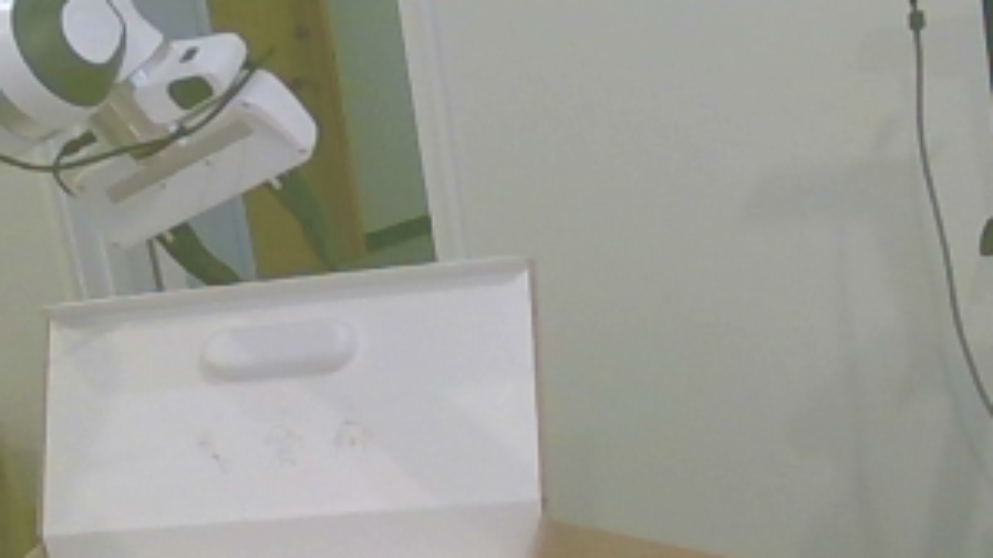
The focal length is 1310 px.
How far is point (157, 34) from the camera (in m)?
0.956
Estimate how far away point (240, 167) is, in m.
0.995
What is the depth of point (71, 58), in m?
0.839
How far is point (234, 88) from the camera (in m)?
0.953
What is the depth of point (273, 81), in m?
0.974
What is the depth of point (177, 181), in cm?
100.7
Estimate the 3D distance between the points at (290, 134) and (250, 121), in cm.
3.2
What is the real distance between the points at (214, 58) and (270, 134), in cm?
6.8
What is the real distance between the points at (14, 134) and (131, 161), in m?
0.143
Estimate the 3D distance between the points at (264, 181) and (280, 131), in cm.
5.4
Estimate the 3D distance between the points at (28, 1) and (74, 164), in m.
0.208
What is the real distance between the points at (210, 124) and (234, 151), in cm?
2.7
